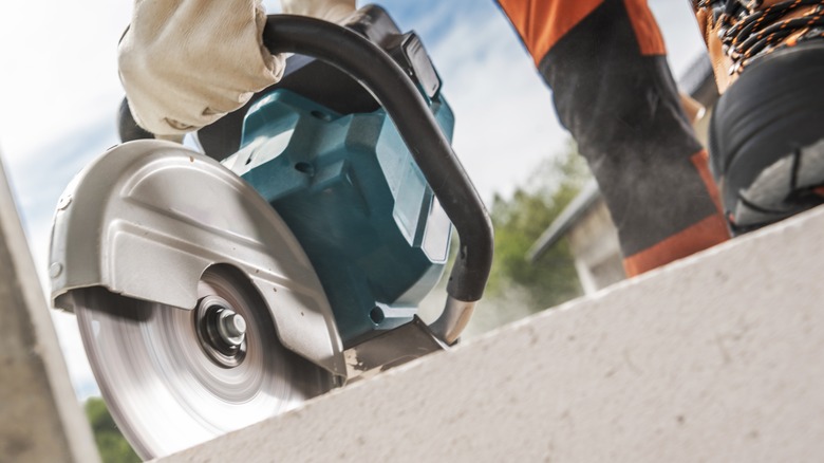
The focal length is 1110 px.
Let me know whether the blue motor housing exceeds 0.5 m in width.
No

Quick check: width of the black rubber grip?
0.04 m

